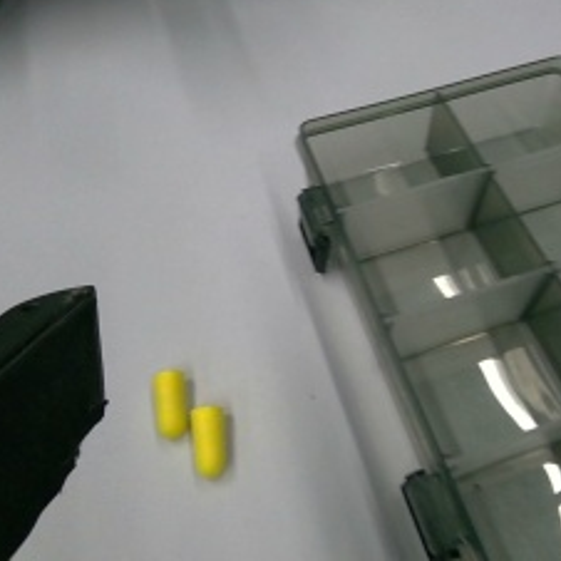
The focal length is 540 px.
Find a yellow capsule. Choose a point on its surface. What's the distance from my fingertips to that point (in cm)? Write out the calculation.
Where the fingertips would meet: pixel (352, 294), depth ≈ 11.2 cm
Yellow capsule: pixel (207, 418), depth ≈ 19.7 cm
Forward = object depth - fingertip depth = 19.7 - 11.2 = 8.5 cm
Right of the fingertips ≈ -4.6 cm
Down from the fingertips ≈ 5.0 cm
Total distance = sqrt(forward^2 + right^2 + down^2) = sqrt(8.5^2 + (-4.6)^2 + 5.0^2) = 10.9 cm
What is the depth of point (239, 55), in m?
0.32
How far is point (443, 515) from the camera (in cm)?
15.6
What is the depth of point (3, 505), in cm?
6.5
